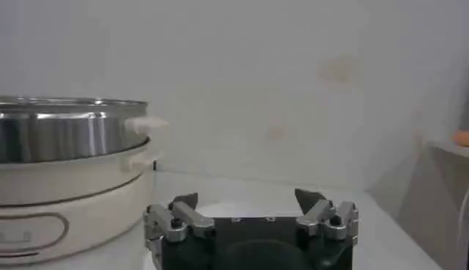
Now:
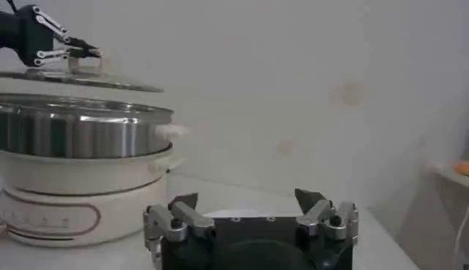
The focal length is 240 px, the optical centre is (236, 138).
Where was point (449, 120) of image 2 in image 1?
[445, 90]
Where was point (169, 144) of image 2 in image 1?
[146, 138]
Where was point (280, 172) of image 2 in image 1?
[272, 160]
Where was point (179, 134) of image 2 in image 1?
[153, 127]
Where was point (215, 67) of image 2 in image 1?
[194, 54]
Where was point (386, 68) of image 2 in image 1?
[376, 40]
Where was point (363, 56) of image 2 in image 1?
[350, 29]
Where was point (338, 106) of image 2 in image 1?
[327, 84]
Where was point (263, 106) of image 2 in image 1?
[248, 91]
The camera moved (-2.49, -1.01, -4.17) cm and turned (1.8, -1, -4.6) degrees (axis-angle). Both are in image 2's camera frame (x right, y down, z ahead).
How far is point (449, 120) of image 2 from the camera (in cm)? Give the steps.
Match in image 1: (445, 90)
Lens distortion: small
With the camera's turn undone = (445, 90) rotated by (-1.8, 1, 4.6) degrees = (454, 114)
Parallax in y = 114 - 120 = -6 px, too small to triangulate
Depth by eye ≈ 61.2 cm
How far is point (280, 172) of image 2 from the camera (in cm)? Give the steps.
Match in image 1: (272, 160)
Lens distortion: small
With the camera's turn undone = (272, 160) rotated by (-1.8, 1, 4.6) degrees = (274, 171)
Parallax in x = 274 - 280 = -6 px, too small to triangulate
Depth by eye ≈ 73.1 cm
